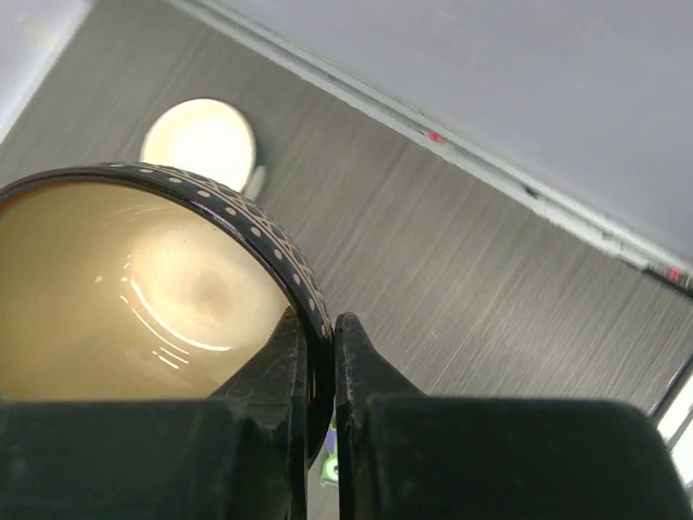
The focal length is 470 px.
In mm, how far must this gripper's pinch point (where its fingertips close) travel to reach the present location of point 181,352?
58

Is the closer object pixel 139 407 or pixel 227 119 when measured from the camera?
pixel 139 407

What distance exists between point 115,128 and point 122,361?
0.43 metres

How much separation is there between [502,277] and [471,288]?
29 mm

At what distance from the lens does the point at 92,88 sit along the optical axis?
524 mm

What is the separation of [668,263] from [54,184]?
462 mm

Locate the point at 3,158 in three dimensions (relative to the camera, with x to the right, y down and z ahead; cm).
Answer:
(-39.8, -11.8, 53.0)

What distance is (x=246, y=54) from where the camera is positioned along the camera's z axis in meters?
0.50

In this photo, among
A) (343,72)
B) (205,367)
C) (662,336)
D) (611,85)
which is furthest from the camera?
(343,72)

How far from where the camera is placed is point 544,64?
290 millimetres

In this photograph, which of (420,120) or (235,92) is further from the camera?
(235,92)

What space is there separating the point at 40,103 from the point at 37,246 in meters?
0.51

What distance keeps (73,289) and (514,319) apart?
0.36 metres

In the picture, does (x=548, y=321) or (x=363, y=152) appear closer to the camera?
(x=548, y=321)

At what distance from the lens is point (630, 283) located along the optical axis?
0.40 meters

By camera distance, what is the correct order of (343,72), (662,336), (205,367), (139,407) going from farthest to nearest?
(343,72) → (662,336) → (205,367) → (139,407)

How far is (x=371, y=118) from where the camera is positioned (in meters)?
0.46

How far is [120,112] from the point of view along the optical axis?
1.681 feet

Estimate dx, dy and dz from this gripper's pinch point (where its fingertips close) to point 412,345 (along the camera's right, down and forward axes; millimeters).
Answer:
(66, 57, 276)

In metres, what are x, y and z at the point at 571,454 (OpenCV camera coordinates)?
(0.016, 0.013, 0.032)

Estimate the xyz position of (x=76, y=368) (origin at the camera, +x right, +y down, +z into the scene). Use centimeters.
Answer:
(-9.1, 3.7, 15.5)

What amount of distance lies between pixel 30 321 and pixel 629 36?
0.941ft

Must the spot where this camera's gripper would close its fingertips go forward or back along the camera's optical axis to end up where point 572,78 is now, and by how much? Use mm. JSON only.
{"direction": "forward", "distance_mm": 137}

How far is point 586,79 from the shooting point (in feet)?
0.92

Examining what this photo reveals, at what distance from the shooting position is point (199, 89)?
50.0cm

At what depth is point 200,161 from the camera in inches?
16.89

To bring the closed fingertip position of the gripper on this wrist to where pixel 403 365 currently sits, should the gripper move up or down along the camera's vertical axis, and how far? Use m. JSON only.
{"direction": "down", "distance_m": 0.076}
